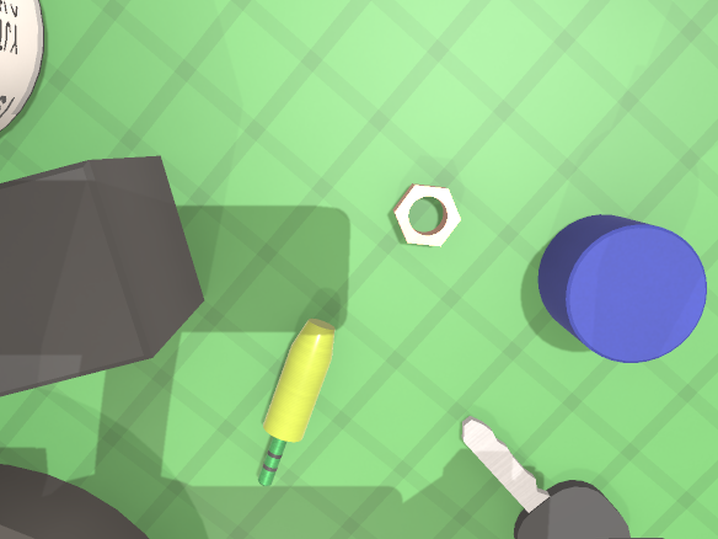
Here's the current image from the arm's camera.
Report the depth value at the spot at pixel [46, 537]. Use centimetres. Approx. 15.3 centimetres
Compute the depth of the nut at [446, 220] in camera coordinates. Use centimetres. Approx. 15.9 centimetres
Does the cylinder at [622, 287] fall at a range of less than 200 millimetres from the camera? Yep
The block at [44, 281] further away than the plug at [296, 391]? Nope
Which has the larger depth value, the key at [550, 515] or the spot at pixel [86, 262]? The key at [550, 515]
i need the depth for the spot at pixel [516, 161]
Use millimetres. Approx. 164 millimetres
